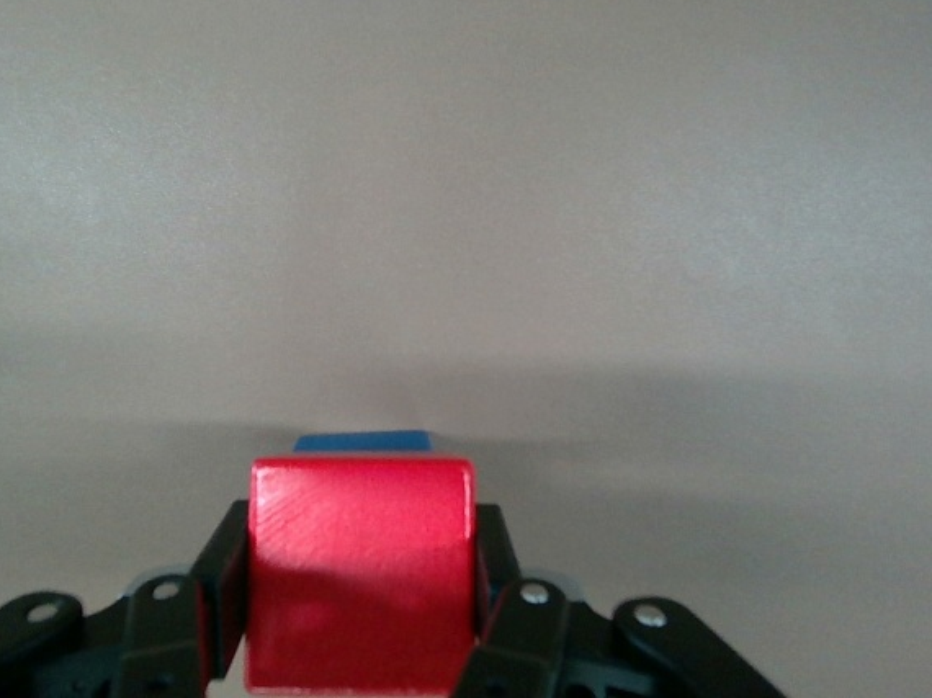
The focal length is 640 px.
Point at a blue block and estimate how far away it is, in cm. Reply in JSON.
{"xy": [370, 440], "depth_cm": 23.8}
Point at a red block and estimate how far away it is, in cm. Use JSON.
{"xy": [360, 538], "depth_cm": 13.9}
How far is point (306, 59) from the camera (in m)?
0.237
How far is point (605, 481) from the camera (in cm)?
24.8
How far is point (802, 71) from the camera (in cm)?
24.5
